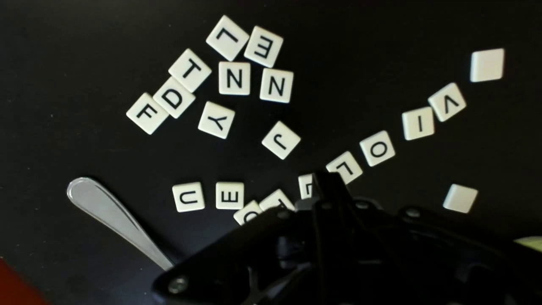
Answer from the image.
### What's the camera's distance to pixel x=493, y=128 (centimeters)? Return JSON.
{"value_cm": 20.8}

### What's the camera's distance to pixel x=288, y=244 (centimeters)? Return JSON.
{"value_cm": 12.1}

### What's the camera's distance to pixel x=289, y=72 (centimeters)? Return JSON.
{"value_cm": 18.8}

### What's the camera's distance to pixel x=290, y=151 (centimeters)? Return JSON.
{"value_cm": 20.4}

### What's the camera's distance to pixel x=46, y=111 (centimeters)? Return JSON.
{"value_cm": 18.7}

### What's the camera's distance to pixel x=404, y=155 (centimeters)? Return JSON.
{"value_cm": 20.9}

